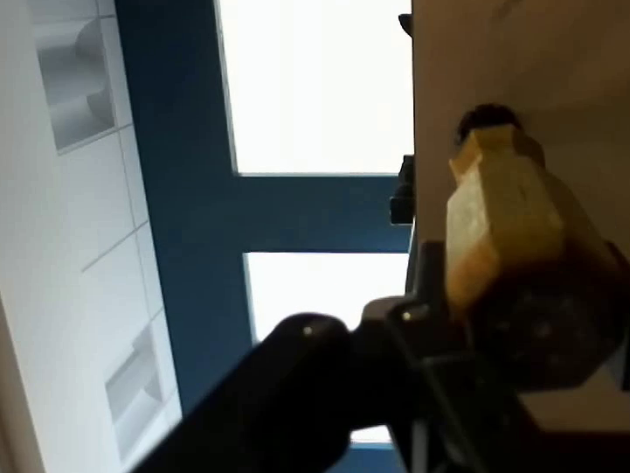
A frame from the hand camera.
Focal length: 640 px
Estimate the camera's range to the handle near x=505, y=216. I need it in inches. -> 5 in.
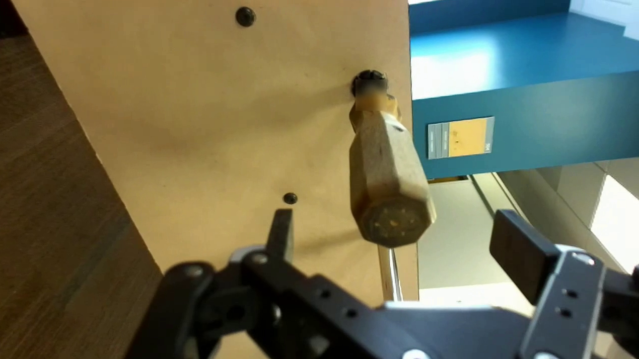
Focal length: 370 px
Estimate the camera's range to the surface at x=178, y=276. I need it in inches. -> 4 in.
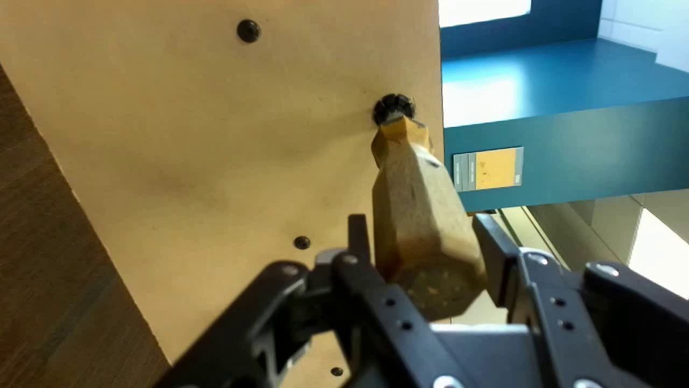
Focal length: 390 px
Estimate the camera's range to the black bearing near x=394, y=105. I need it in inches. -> 11 in.
